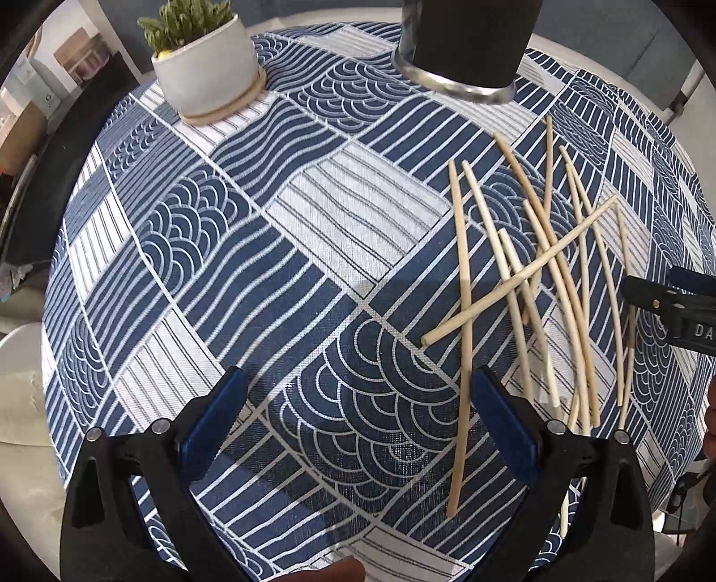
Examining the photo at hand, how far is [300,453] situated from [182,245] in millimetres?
129

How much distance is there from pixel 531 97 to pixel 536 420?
26.9 cm

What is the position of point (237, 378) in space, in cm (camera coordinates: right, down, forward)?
(-4.9, 3.6, 10.2)

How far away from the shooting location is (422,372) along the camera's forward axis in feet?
0.382

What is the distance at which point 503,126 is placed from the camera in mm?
157

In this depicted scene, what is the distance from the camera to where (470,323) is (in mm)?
119

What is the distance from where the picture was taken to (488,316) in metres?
0.122

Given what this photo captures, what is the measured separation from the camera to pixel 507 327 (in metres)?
0.121

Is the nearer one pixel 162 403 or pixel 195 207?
pixel 162 403

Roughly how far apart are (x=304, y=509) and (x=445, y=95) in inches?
10.95

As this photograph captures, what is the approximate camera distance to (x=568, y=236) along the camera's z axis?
12.0cm

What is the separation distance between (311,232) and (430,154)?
8.6 centimetres

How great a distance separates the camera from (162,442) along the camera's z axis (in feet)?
0.182

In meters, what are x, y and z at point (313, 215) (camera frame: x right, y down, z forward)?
(-0.023, -0.040, 0.138)

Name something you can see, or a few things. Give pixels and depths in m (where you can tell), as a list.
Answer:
- blue patterned tablecloth (278, 251): 0.133 m
- green succulent (183, 24)

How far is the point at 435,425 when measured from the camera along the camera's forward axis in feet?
0.361

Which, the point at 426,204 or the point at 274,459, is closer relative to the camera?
the point at 274,459

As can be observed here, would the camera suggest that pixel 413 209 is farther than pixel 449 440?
Yes
